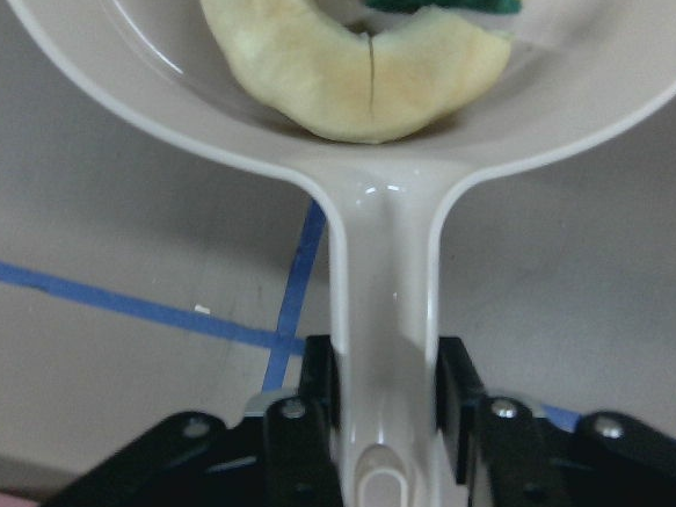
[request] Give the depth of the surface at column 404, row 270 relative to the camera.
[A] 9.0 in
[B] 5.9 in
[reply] B
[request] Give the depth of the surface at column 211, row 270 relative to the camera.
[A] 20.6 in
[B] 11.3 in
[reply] B
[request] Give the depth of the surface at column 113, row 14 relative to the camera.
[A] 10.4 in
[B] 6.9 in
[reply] B
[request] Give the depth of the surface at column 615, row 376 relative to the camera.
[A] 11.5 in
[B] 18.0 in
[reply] A
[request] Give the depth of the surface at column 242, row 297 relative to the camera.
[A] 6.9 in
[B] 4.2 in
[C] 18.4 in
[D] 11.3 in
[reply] D
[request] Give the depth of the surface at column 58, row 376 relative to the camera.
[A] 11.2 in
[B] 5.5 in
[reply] A
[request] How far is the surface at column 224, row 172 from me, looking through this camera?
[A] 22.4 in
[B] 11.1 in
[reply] B
